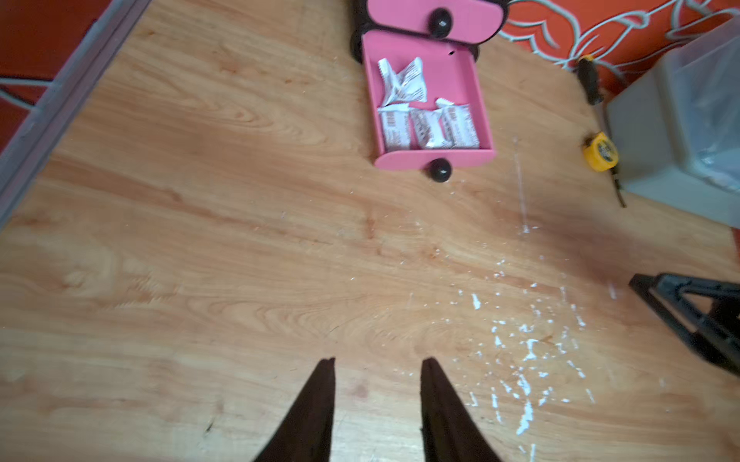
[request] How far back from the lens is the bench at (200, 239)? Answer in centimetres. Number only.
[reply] 26
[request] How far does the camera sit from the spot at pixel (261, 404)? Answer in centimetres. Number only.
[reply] 24
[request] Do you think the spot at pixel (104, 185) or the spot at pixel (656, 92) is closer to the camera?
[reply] spot at pixel (104, 185)
